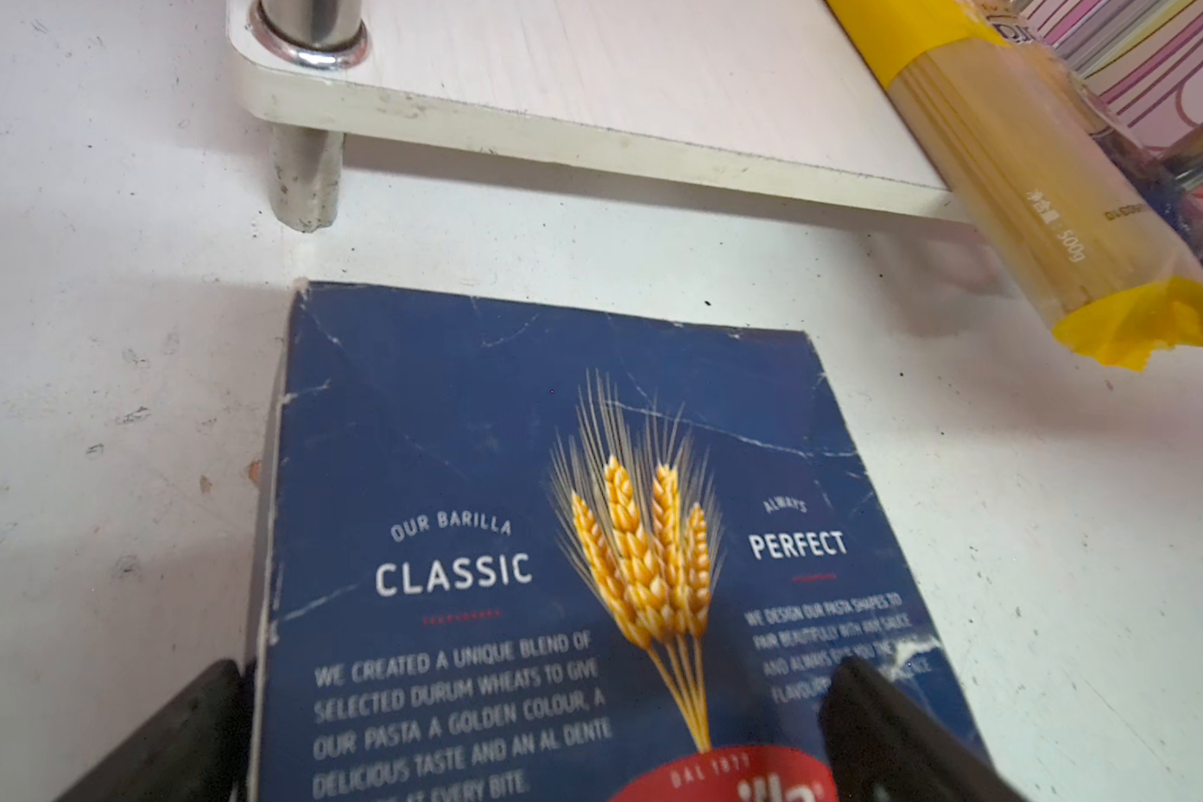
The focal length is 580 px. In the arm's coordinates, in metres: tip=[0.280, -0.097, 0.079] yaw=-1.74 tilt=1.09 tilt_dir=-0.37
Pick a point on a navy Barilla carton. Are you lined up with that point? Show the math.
Navy Barilla carton: at (586, 562)
Going straight down, the gripper lands at: (527, 702)
Gap right in the picture ≈ 0.012 m
Gap up in the picture ≈ 0.022 m
Picture right, in the arm's axes = (cos(yaw), sin(yaw)) = (cos(-1.74), sin(-1.74)) = (-0.168, -0.986)
Picture up, in the arm's axes = (-sin(yaw), cos(yaw)) = (0.986, -0.168)
Move = gap right · picture right + gap up · picture up = 0.012 · (-0.168, -0.986) + 0.022 · (0.986, -0.168) = (0.020, -0.016) m
Goal = tip + move = (0.280, -0.097) + (0.020, -0.016) = (0.300, -0.113) m
Distance to move = √(0.020² + (-0.016)²) = 0.026 m
Lined up (within 0.02 m)? 0.026 ≥ 0.02, so no
